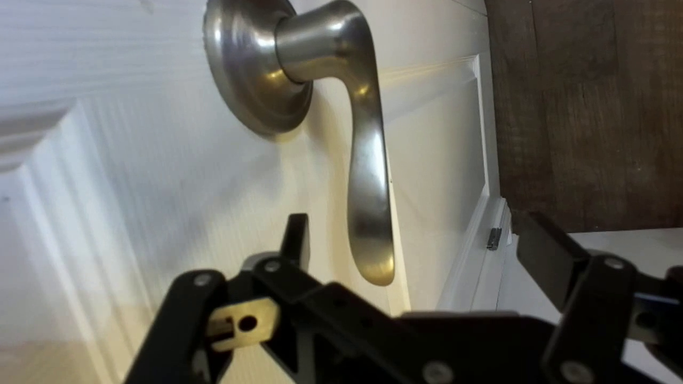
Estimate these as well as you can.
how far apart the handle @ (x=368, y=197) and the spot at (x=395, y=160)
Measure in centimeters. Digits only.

17.5

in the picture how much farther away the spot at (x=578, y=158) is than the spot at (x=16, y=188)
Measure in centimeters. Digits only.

85.9

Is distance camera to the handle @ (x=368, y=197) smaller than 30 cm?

yes

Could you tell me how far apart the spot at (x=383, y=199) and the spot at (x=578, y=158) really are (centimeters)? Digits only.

96.7

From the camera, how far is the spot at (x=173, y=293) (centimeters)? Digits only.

10.1

